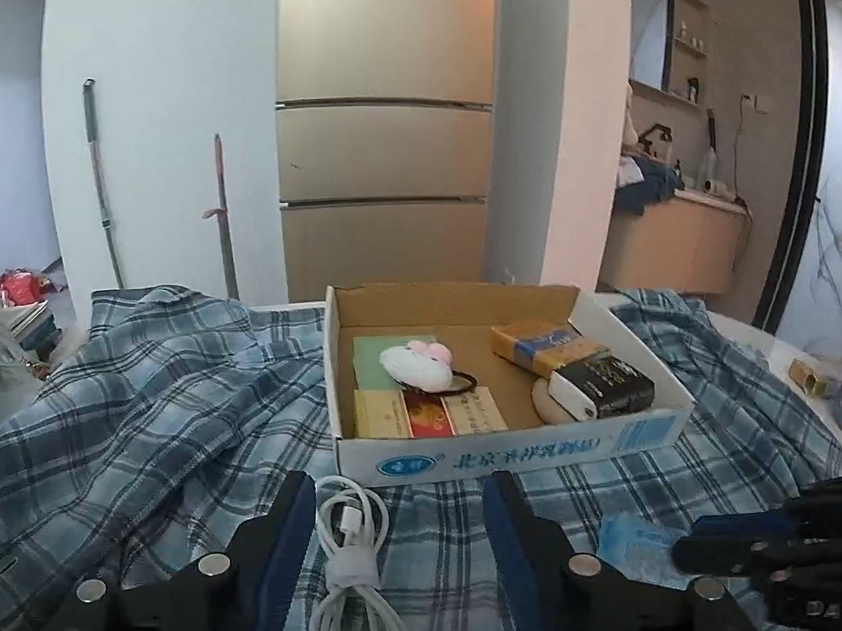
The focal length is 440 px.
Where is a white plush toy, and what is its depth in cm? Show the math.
Position in the image: (421, 365)
Edge pixels: (380, 362), (452, 370)
Apparent size = √((452 - 380)² + (370 - 362)²) = 72 px
True size ≈ 4.4 cm
Depth = focal length × true size / apparent size = 440 × 4.4 / 72 = 26.9 cm
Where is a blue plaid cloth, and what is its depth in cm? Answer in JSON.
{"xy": [169, 435], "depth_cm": 23.1}
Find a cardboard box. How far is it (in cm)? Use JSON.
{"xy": [460, 314], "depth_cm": 38.8}
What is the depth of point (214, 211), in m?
1.056
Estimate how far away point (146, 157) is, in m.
1.200
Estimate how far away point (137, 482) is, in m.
0.197
